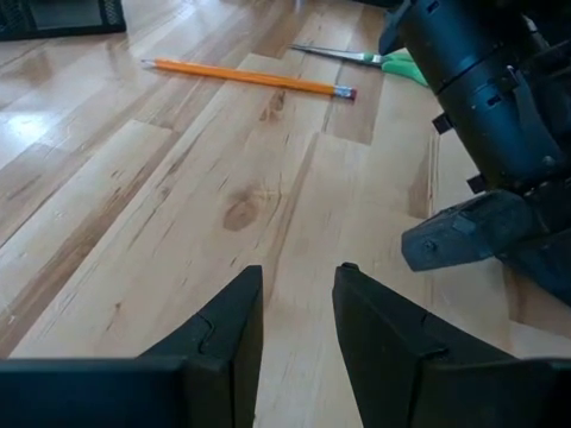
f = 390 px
Between the surface at (x=202, y=127) and the surface at (x=559, y=310), the one that comes first in depth is the surface at (x=559, y=310).
Looking at the surface at (x=145, y=296) and the surface at (x=56, y=186), what sits nearer the lens is the surface at (x=145, y=296).
Seen from the camera, the surface at (x=324, y=88) lies further off than the surface at (x=273, y=239) by about 0.113 m.
The surface at (x=145, y=296) and the surface at (x=56, y=186) are 0.099 m apart.
The surface at (x=346, y=408) is at a depth of 0.162 m.
